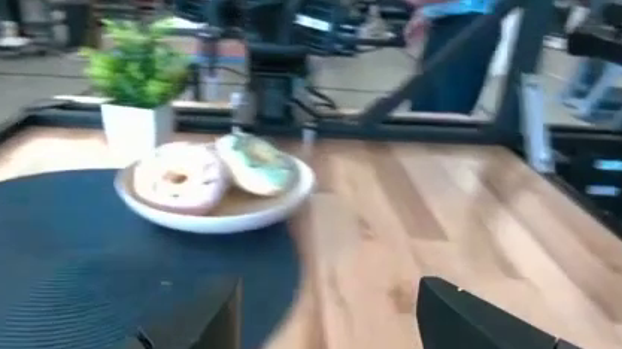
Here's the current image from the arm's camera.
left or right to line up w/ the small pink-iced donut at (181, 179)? left
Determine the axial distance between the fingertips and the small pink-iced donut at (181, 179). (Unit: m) around 0.358 metres
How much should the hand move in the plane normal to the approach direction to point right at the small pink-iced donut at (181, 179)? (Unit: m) left 0.124 metres, down 0.072 metres
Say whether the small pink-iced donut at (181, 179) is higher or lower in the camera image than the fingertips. higher
